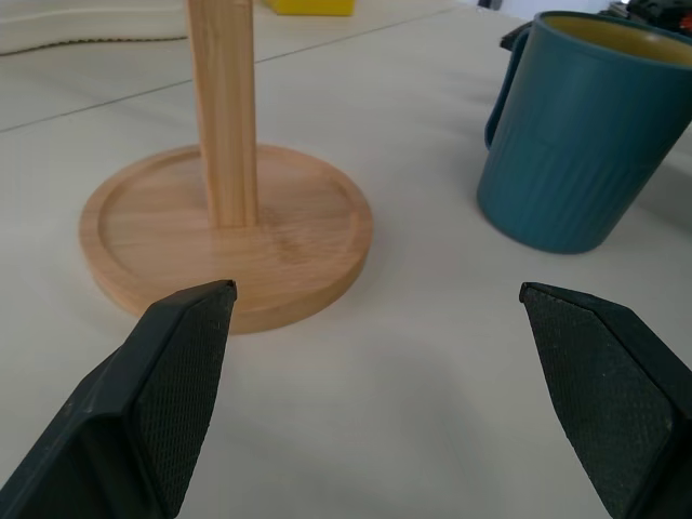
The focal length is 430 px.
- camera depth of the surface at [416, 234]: 0.217 m
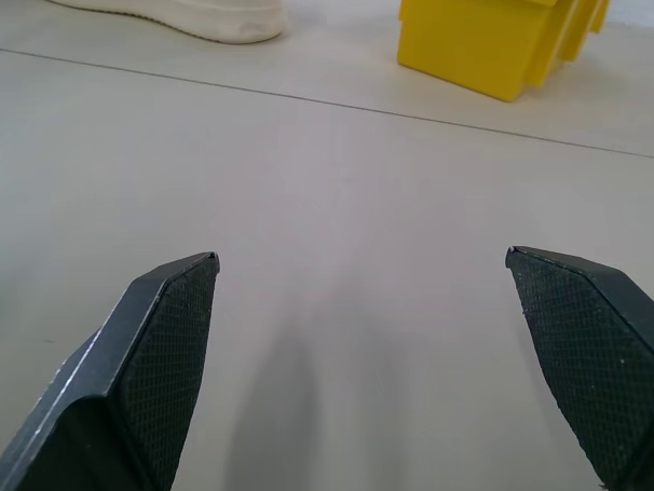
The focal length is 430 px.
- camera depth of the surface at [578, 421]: 0.074 m
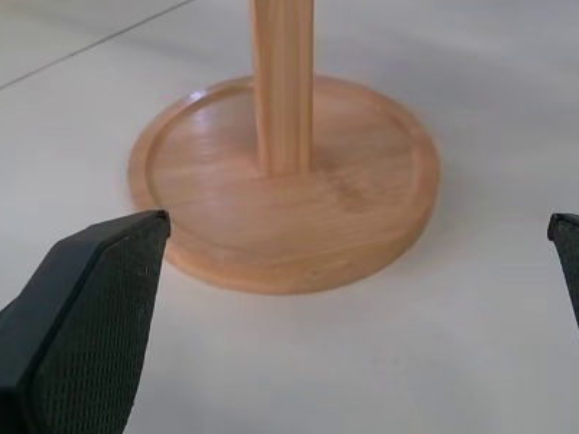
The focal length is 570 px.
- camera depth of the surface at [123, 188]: 0.237 m
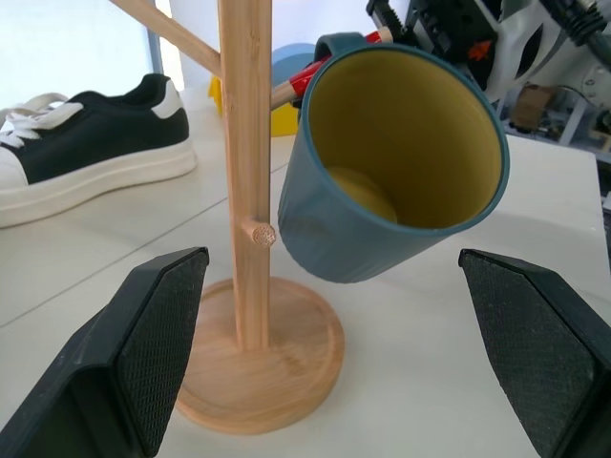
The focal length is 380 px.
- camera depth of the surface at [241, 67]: 0.149 m
